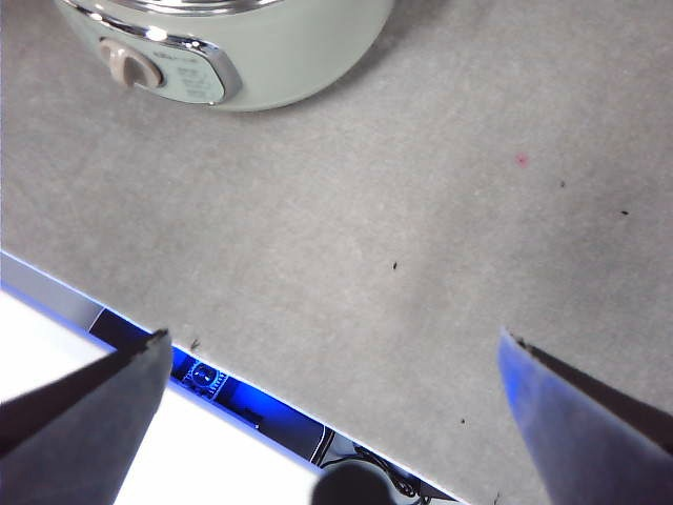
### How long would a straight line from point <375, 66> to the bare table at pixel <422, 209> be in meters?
0.13 metres

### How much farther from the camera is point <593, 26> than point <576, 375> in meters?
0.31 metres

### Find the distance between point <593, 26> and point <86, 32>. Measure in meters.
0.39 metres

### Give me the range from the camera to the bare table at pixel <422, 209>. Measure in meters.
0.38 metres

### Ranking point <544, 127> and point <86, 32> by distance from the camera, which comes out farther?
point <544, 127>

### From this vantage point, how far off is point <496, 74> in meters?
0.39 metres

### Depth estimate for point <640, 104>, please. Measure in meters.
0.39 metres

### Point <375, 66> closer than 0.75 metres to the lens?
yes

